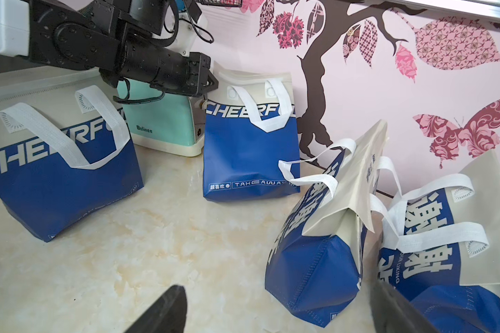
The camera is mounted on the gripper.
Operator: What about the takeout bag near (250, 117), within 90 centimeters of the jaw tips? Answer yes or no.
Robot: Yes
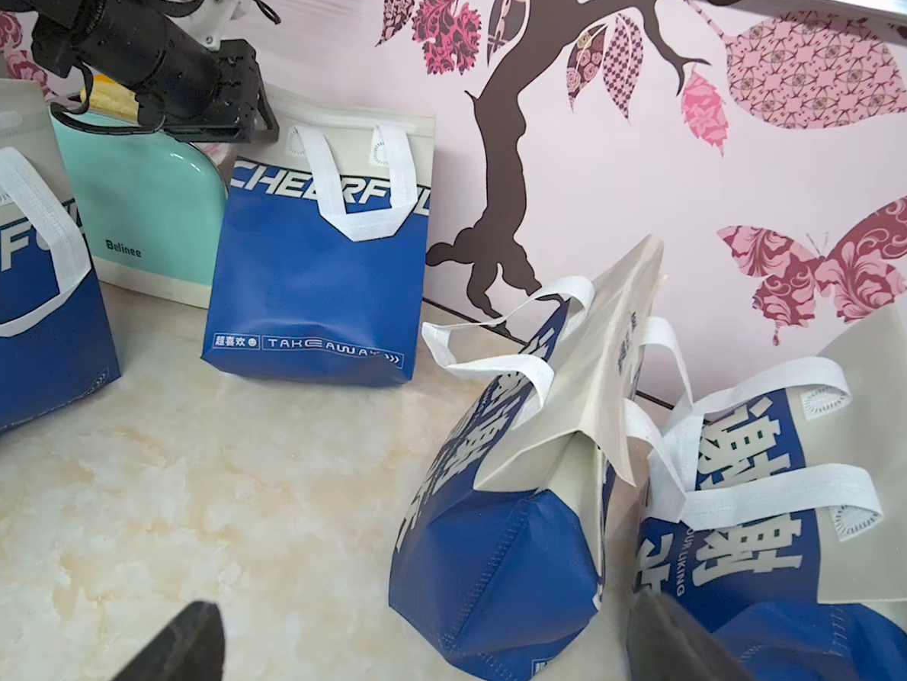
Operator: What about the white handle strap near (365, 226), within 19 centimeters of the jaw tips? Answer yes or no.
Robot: No
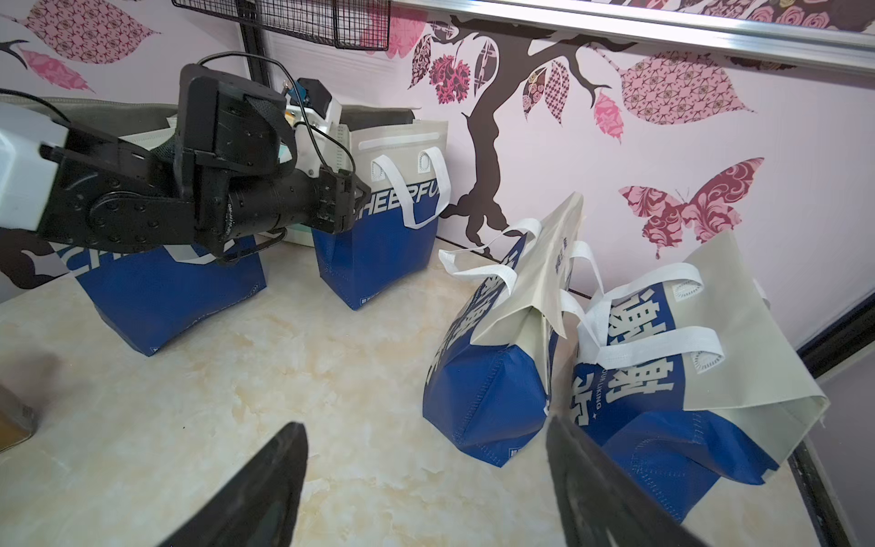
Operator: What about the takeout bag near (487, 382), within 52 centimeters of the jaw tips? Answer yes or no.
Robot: Yes
